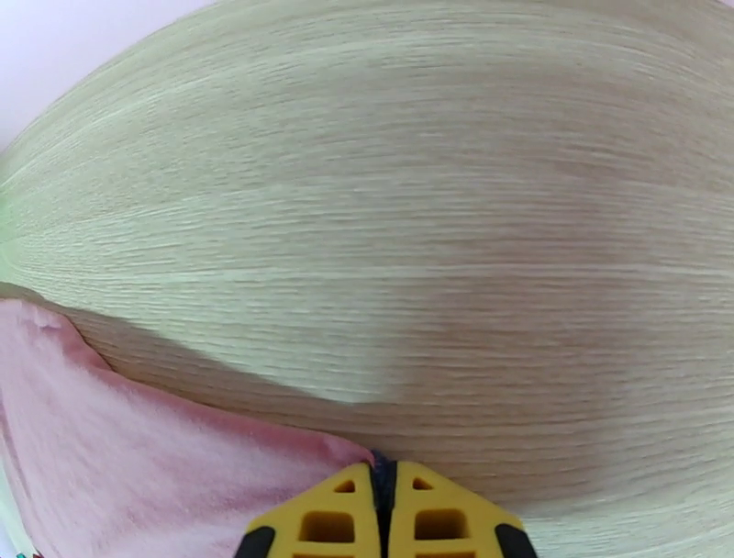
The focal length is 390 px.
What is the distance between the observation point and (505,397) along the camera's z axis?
3.40 inches

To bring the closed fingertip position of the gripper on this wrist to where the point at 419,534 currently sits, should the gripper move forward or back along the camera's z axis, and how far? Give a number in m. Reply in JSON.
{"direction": "back", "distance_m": 0.019}

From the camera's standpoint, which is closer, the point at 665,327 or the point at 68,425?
the point at 665,327

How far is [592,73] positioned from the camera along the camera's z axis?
78 millimetres

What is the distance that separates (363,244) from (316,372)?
0.035 meters

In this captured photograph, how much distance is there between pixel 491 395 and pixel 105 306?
14.3cm

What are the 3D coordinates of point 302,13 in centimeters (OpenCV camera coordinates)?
(-2.6, -9.2, 10.1)

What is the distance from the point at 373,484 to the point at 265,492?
44 mm

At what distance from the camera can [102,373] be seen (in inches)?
4.83

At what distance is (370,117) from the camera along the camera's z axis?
0.312ft

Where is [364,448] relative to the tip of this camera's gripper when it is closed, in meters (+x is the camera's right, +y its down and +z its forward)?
(-0.006, -0.007, 0.006)

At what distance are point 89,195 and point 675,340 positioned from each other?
220 millimetres

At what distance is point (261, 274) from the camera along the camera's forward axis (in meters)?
0.103

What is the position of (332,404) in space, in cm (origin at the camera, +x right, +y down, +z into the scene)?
(-1.2, 3.0, 9.8)

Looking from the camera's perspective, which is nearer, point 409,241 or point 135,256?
point 409,241

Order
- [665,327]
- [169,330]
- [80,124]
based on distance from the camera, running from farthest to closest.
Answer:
1. [80,124]
2. [169,330]
3. [665,327]

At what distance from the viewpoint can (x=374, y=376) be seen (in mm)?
95

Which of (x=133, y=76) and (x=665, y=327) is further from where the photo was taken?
(x=133, y=76)

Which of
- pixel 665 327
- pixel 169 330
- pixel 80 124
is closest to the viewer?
pixel 665 327

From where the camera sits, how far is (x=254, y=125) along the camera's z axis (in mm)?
105

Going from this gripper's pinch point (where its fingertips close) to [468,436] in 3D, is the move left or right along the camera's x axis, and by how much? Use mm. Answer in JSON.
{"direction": "right", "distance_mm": 20}

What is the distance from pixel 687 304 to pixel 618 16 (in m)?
0.087

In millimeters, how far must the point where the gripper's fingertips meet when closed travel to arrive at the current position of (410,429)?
15

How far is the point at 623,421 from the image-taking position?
0.078 metres

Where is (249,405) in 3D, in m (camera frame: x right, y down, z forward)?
(-0.038, 0.034, 0.105)

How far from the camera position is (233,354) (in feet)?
0.348

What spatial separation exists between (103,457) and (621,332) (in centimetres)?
19.9
